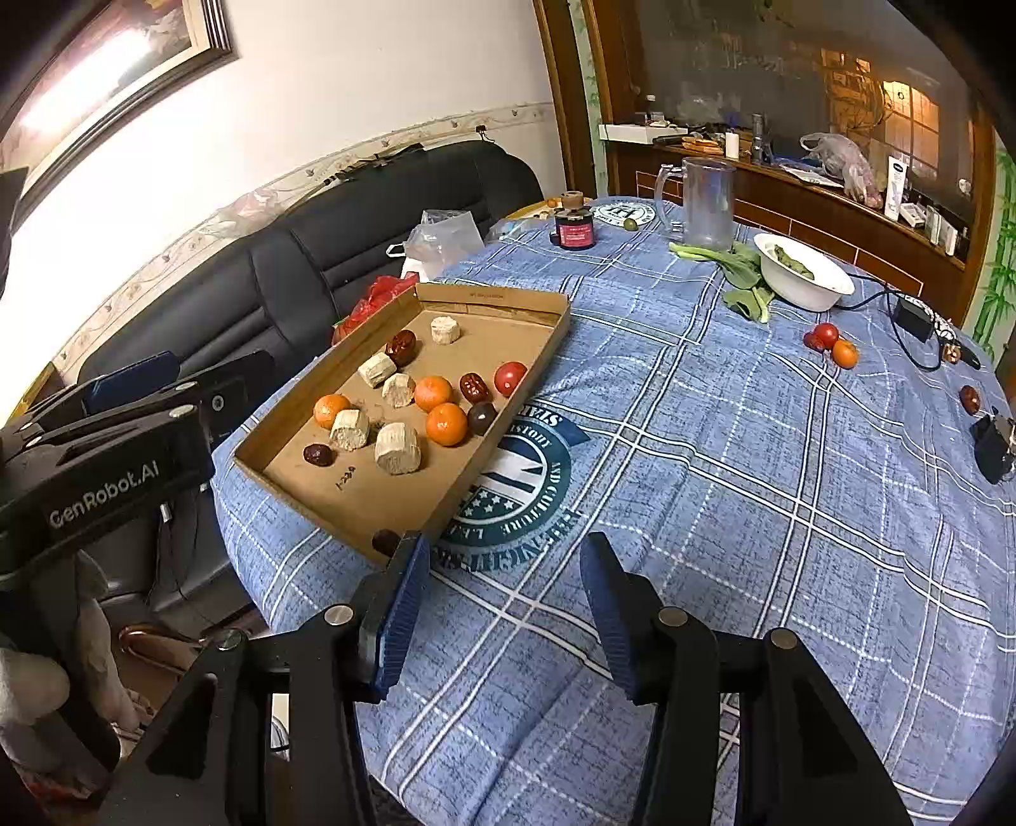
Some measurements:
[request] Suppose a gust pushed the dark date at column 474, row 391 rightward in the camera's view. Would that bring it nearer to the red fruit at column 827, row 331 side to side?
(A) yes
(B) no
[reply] (A) yes
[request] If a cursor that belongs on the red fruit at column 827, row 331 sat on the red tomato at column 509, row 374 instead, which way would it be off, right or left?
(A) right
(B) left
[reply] (B) left
